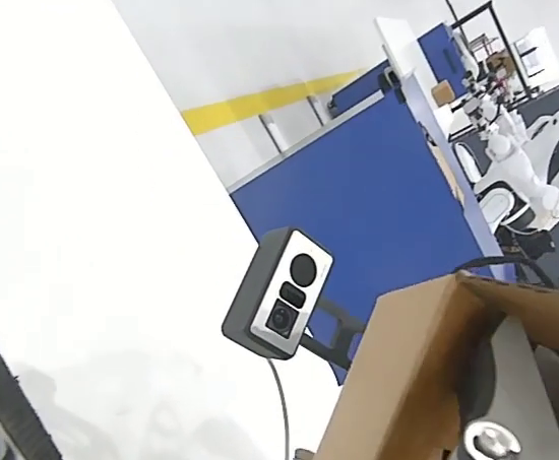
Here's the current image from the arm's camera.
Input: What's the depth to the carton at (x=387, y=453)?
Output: Looks like 11.7 centimeters.
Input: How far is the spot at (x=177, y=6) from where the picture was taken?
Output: Approximately 219.8 centimeters.
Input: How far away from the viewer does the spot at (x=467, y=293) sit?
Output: Close to 12.2 centimeters.
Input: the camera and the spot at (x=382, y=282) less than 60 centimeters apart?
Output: no
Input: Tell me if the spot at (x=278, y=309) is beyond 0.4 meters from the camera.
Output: no
